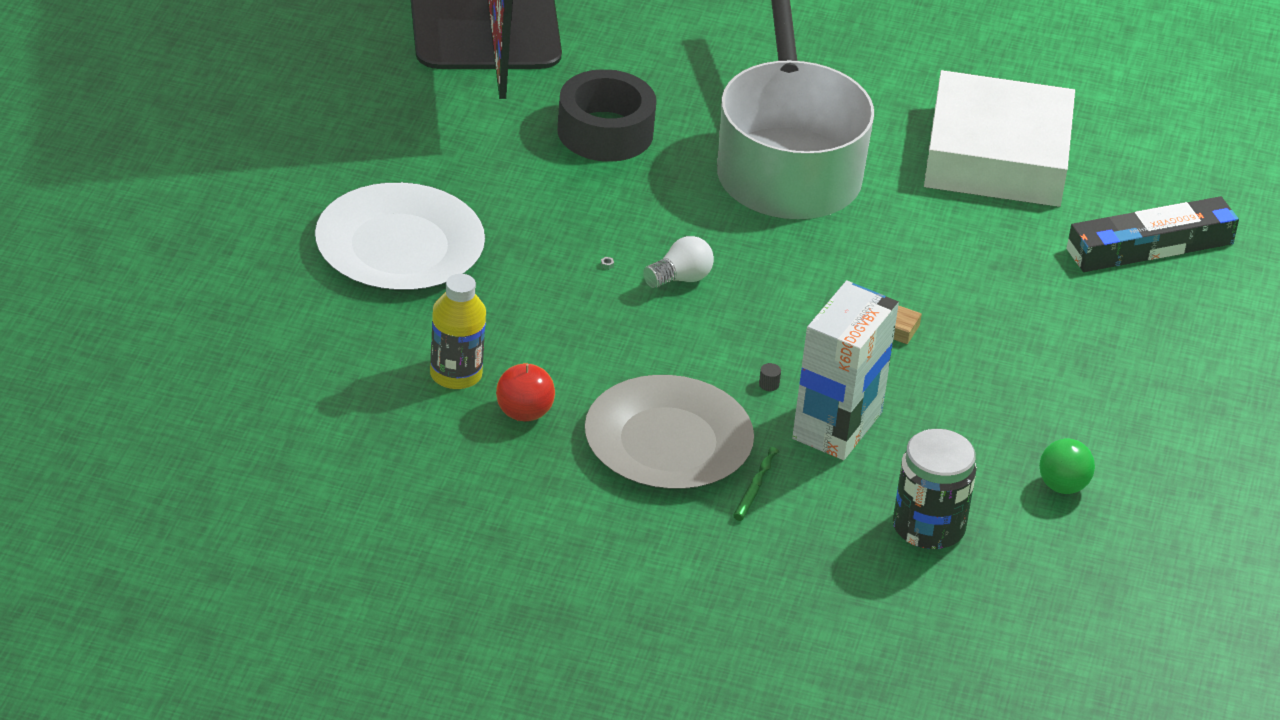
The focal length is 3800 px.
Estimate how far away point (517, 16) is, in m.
4.467
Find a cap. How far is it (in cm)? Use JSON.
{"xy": [770, 377], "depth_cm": 399.4}
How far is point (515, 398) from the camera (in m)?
3.907
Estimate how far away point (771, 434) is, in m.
3.955
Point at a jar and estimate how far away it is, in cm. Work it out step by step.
Position in the image: (935, 489)
Edge pixels: (925, 548), (945, 430)
Size in pixels = sqrt((945 - 925)^2 + (548 - 430)^2) = 120 px
True size ≈ 12.2 cm
Distance from the camera = focal length * true size / size in pixels = 3800 * 12.2 / 120 = 386.3 cm
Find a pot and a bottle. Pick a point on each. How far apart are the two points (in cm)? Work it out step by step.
Pot: at (793, 133), depth ≈ 434.3 cm
Bottle: at (458, 335), depth ≈ 392.5 cm
Offset in the image plane ≈ 43.1 cm
Depth offset = 434.3 - 392.5 = 41.8 cm
Straight-line distance = sqrt(offset in the image plane^2 + depth offset^2) = sqrt(43.1^2 + 41.8^2) = 60.0 cm
